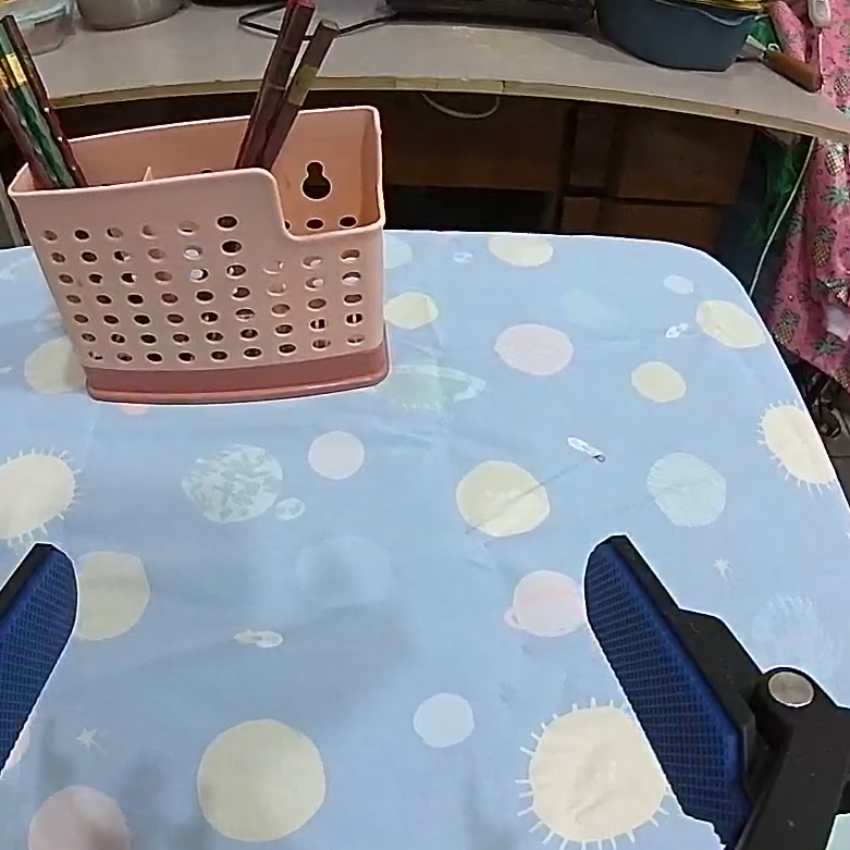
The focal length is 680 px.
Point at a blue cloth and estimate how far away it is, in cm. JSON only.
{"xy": [331, 784], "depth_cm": 23.3}
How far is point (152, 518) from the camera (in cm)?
33.1
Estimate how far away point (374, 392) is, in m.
0.39
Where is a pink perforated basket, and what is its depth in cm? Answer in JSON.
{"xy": [198, 279], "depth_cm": 33.2}
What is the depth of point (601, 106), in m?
0.77
